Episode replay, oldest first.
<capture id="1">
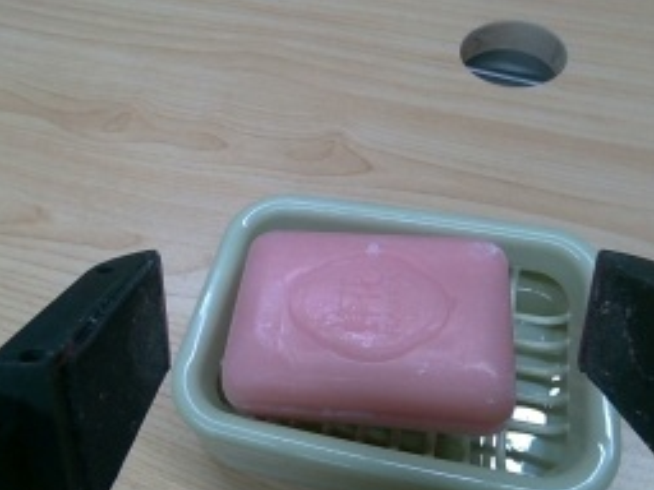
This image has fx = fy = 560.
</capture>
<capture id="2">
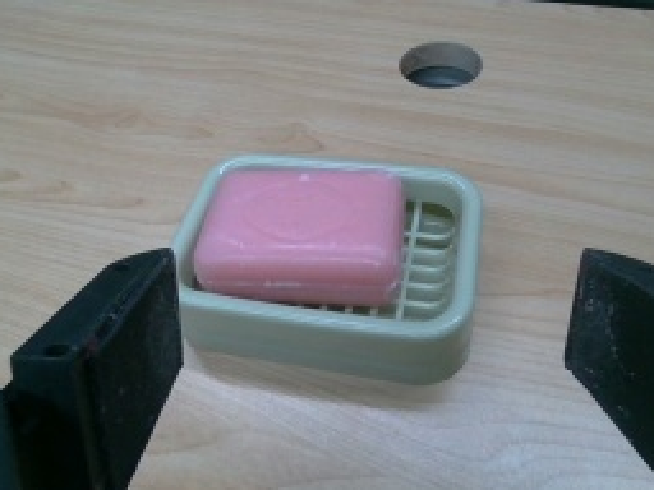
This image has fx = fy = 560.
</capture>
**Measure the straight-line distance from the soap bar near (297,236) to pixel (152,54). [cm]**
24.3 centimeters

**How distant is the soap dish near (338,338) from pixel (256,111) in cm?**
17.9 centimeters

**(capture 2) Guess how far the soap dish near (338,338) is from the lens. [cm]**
19.8 centimeters

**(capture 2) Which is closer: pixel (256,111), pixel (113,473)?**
Pixel (113,473)

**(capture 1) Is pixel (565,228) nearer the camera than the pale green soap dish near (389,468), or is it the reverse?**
The pale green soap dish near (389,468)

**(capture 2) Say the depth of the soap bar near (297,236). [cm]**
20.6 centimeters

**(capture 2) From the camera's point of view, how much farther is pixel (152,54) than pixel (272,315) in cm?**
18.3 centimeters

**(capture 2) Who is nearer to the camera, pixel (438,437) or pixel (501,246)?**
Pixel (438,437)

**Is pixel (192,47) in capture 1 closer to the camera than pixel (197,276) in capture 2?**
No

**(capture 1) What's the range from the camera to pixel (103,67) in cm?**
29.1 centimeters

